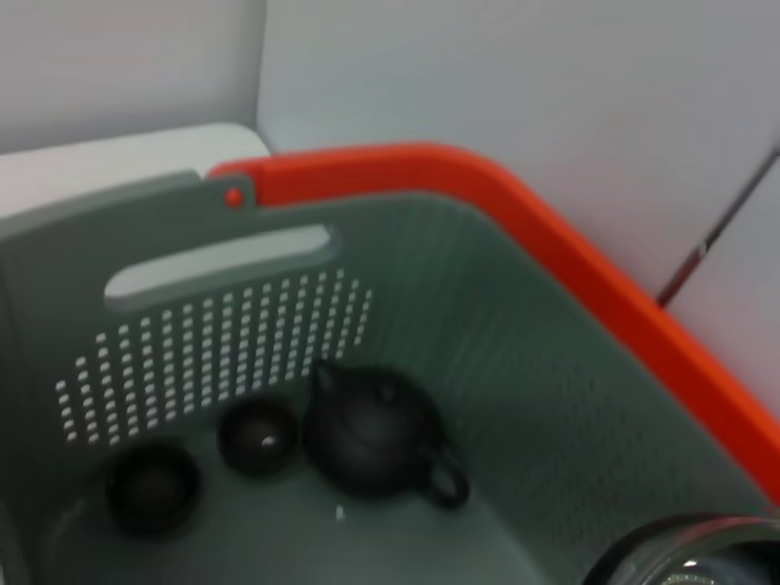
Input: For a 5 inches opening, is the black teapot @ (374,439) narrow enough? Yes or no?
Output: Yes
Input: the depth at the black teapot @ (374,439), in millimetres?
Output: Roughly 404 millimetres from the viewpoint.
